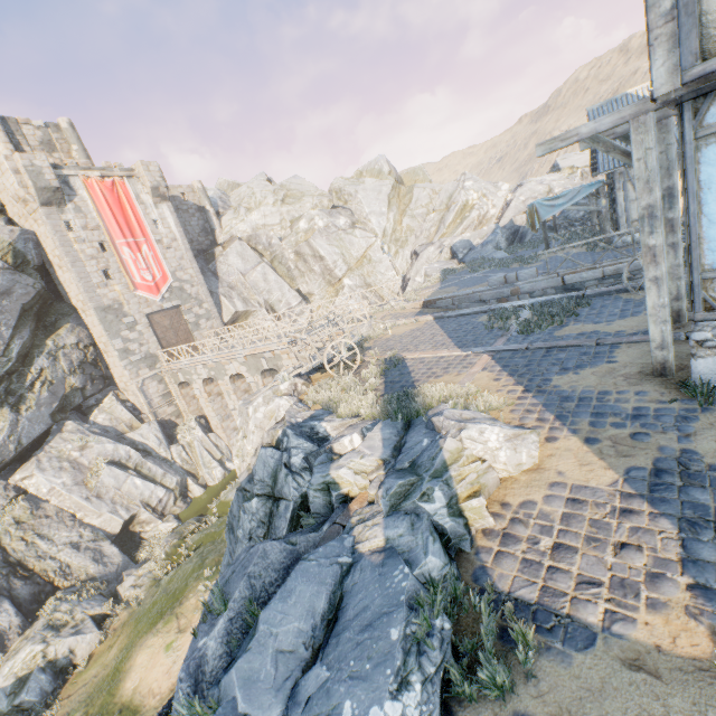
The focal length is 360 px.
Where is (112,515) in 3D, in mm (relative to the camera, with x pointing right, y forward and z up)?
(-13837, 20172, -8857)

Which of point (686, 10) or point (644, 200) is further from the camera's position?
point (644, 200)

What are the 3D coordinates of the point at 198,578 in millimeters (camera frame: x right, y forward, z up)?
(-6603, 14828, -9152)

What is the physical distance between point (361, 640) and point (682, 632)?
2477 mm

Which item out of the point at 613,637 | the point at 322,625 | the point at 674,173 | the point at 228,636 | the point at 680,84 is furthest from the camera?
the point at 674,173

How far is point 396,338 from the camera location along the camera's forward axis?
44.8 ft

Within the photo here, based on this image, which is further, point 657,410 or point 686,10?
point 657,410

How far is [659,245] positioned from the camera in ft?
17.2

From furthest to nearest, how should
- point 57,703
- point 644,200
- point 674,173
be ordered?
1. point 57,703
2. point 674,173
3. point 644,200

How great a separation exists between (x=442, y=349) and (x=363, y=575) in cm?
779

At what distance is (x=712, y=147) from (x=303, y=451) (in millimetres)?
7574

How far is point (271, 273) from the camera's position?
116ft

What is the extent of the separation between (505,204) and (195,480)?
34.8 m

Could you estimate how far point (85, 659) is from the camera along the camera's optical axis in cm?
1427

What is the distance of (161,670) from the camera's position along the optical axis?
1210cm

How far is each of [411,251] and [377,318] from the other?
64.7 feet

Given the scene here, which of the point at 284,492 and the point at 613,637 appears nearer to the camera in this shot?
the point at 613,637

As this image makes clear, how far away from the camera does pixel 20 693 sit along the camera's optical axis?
13.1 metres

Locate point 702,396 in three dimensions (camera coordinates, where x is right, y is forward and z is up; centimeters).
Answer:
(473, 493, -53)

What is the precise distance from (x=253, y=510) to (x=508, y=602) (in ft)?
17.8

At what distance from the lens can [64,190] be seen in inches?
905

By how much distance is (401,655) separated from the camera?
2799 millimetres

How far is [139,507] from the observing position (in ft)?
70.2
